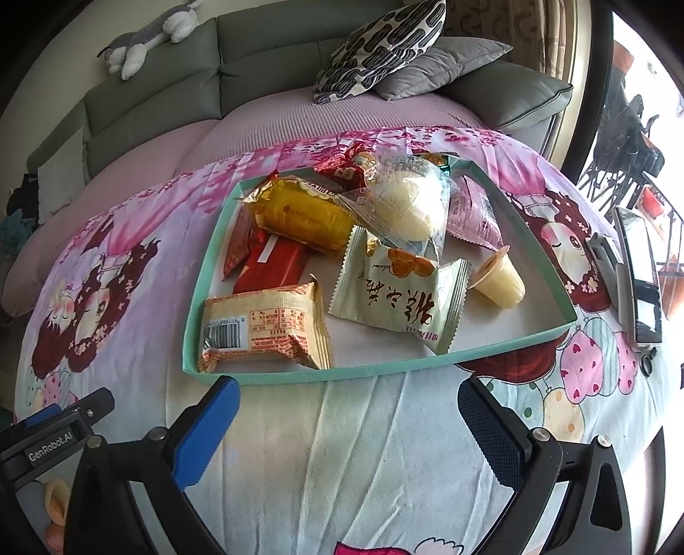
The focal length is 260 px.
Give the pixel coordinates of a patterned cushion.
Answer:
[376, 46]

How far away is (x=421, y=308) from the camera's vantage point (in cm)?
16.0

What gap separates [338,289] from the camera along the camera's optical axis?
0.186 meters

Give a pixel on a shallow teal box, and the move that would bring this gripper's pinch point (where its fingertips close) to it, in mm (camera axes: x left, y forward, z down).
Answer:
(299,376), offset (30, 26, 10)

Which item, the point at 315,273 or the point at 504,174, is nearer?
the point at 315,273

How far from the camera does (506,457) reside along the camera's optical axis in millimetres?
62

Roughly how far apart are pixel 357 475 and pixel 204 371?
0.122m

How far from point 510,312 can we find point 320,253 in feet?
0.552

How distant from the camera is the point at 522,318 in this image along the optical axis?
178 millimetres

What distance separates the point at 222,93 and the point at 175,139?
0.988 ft

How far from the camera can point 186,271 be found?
24.0 centimetres

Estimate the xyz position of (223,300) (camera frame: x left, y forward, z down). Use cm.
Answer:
(8.4, 16.6, -0.1)

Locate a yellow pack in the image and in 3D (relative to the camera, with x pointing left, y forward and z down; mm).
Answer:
(299,217), at (37, 191, -64)

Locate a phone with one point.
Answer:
(639,273)

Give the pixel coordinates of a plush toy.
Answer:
(141, 38)

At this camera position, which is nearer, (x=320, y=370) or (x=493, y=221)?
(x=320, y=370)

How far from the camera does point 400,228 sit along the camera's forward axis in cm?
17.2

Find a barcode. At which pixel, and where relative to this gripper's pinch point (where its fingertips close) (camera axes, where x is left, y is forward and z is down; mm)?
(224, 334), offset (79, 24, -15)

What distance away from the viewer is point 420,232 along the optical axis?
0.555ft

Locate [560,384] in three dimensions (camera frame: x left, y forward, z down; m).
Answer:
(-0.166, 0.146, 0.065)

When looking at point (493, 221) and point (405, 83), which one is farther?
point (405, 83)

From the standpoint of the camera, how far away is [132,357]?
0.189 m

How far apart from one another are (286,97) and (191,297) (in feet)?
2.319
